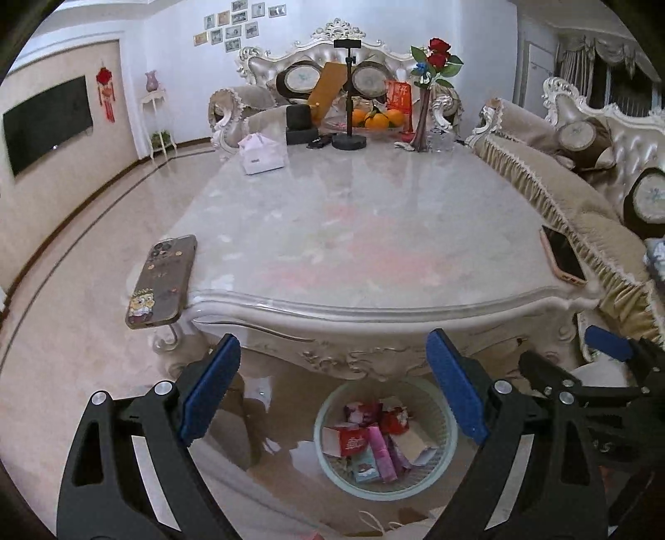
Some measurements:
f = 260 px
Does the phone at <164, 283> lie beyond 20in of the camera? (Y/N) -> N
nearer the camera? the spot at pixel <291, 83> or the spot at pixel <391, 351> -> spot at pixel <391, 351>
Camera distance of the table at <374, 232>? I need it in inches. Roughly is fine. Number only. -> 14
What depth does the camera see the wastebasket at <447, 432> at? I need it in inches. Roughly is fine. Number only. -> 14
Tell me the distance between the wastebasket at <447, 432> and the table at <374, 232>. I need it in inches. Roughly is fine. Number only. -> 15
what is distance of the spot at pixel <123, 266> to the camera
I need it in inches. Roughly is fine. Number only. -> 42
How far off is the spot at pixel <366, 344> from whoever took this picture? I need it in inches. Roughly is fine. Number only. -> 12
